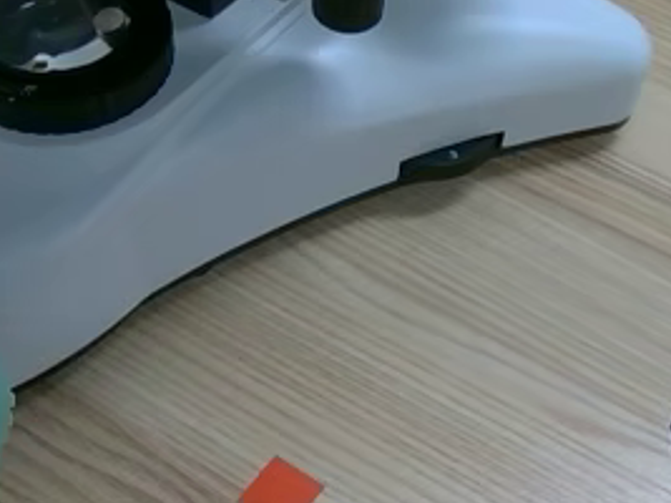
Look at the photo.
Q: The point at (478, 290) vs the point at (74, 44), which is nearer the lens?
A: point at (74, 44)
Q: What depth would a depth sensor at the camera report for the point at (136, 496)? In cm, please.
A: 29.7
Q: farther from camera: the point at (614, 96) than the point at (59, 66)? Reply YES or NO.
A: YES
